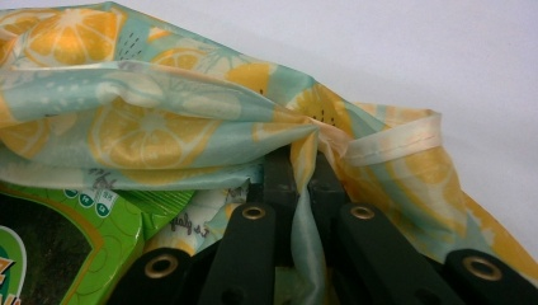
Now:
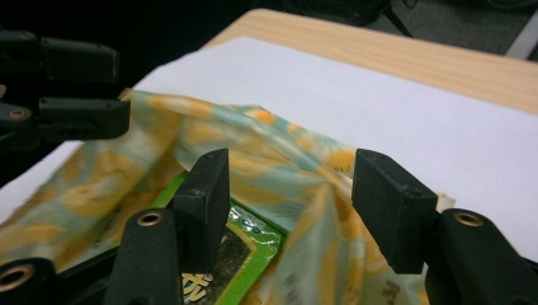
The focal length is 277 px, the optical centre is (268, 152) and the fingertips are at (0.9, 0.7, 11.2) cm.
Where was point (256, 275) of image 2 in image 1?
[101, 292]
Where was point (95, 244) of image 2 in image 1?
out of view
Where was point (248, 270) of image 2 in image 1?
[84, 287]
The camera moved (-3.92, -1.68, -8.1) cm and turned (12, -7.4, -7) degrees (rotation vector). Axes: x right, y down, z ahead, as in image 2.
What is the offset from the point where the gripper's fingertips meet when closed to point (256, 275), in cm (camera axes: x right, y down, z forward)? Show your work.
In image 1: (101, 292)
Lens distortion: small
Corrected for the turn = (101, 292) rotated by (-12, 7.4, 7) degrees = (109, 338)
Shift in x = 109 − 256 = -147 px
Pixels from centre = 109 − 268 = -159 px
Depth = (focal length × move right − pixels from centre × move ahead) ÷ shift = (277 × (-3.92) − (-159) × (-8.1)) ÷ (-147) = (-1085.84 − 1287.9) ÷ (-147) = -2373.74 ÷ (-147) = 16.1 cm
Right of the camera = (x − centre x) × depth ÷ focal length = (256 − 268) × 16.1 ÷ 277 = -0.7 cm
Down from the camera = (y − centre y) × depth ÷ focal length = (275 − 152) × 16.1 ÷ 277 = 7.1 cm
Offset = (right, down, depth) − fingertips = (-0.7, 7.1, 16.1) − (0.9, 0.7, 11.2) = (-1.6, 6.4, 4.9) cm
Would closing now pinch that exact spot? no
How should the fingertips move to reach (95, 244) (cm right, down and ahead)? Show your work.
In image 1: out of view, so can't triangulate
Depth by eye ≈ 20.5 cm
Right of the camera = (x − centre x) × depth ÷ focal length = (95 − 268) × 20.5 ÷ 277 = -12.8 cm
Down from the camera = (y − centre y) × depth ÷ focal length = (244 − 152) × 20.5 ÷ 277 = 6.8 cm
Offset = (right, down, depth) − fingertips = (-12.8, 6.8, 20.5) − (0.9, 0.7, 11.2) = (-13.7, 6.1, 9.3) cm
Would closing now pinch that exact spot? no
